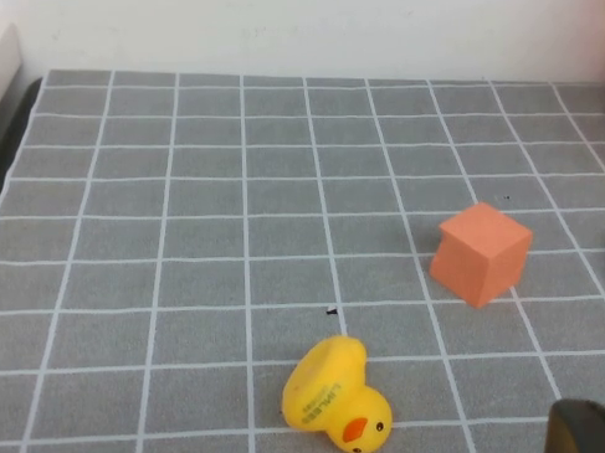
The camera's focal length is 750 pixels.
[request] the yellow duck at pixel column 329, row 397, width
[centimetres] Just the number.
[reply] 4.9
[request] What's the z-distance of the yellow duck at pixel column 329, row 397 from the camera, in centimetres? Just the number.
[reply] 32.2
